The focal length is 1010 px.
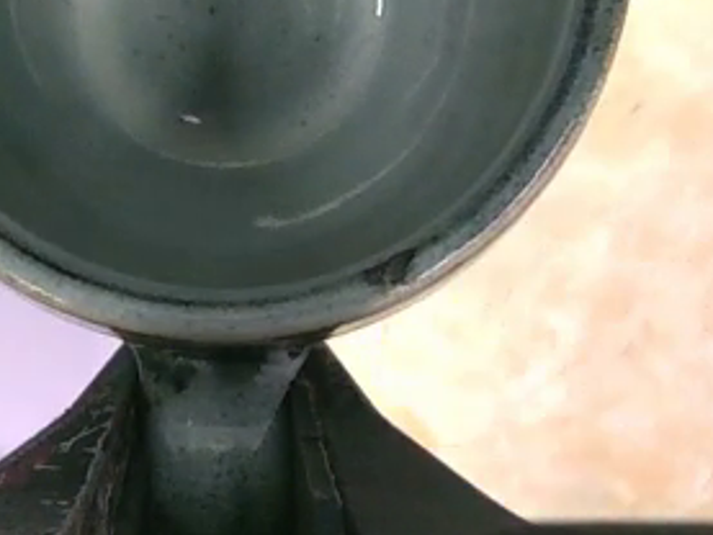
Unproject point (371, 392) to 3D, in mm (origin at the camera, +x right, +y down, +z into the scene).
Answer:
(4, 33, 269)

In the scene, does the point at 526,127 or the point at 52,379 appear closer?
the point at 526,127

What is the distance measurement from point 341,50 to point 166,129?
0.084 ft

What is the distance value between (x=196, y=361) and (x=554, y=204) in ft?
0.569

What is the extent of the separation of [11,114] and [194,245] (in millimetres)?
28

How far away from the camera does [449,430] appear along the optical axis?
277 millimetres

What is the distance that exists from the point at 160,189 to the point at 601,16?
0.190 feet

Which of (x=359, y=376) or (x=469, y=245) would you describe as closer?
(x=469, y=245)

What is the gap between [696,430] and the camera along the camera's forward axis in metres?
0.294

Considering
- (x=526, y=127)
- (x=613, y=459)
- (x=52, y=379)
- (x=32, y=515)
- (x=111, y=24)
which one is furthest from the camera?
(x=613, y=459)

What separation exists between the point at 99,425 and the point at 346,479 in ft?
0.095

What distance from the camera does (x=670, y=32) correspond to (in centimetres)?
26.8

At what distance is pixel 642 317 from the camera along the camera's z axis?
28.3cm

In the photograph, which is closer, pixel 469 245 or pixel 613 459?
pixel 469 245

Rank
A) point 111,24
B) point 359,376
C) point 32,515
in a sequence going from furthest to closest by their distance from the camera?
point 359,376
point 111,24
point 32,515

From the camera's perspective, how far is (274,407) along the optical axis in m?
0.116

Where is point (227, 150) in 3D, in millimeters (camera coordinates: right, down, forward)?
(-17, -16, 134)

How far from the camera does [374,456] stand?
0.100 m

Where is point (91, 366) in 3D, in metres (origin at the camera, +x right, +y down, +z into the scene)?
(-0.066, 0.025, 0.248)

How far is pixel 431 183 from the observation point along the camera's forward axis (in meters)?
0.116

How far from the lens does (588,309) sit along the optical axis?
0.279 metres

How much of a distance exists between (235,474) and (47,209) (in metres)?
0.038

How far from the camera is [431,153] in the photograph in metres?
0.121
